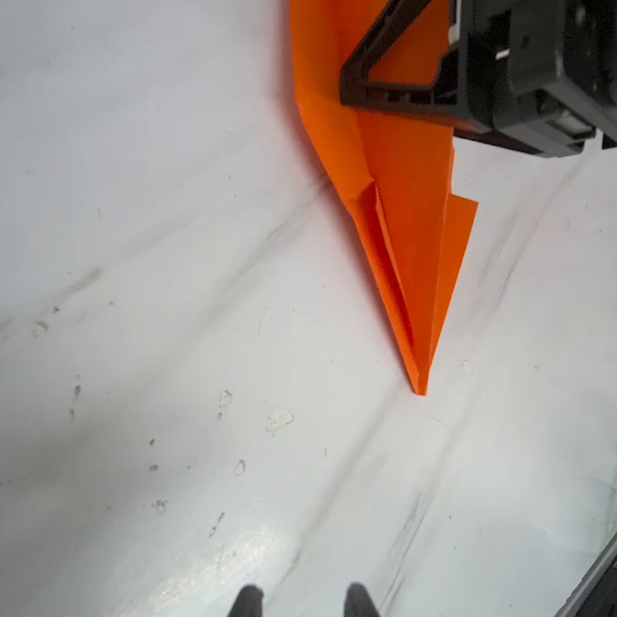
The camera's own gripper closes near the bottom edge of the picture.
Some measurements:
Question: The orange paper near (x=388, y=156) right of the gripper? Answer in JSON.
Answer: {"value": true}

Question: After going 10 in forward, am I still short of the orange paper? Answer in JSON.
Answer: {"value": false}

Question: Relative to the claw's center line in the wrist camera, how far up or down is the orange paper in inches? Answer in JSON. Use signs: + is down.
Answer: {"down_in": -3.3}

